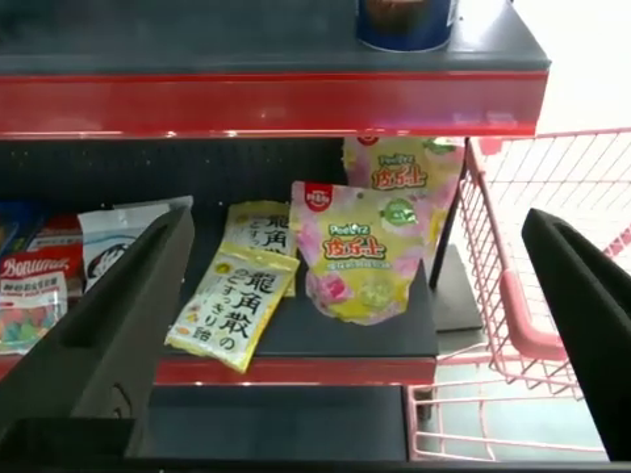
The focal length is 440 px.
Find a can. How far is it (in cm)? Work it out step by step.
Position in the image: (401, 25)
Edges: (356, 25), (452, 25)
Apparent span = 452 - 356 = 96 px
Actual span: about 6.1 cm
Depth = focal length * actual span / apparent span = 440 * 6.1 / 96 = 28.0 cm
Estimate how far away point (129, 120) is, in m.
0.286
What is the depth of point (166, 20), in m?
0.323
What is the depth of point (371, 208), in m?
0.527
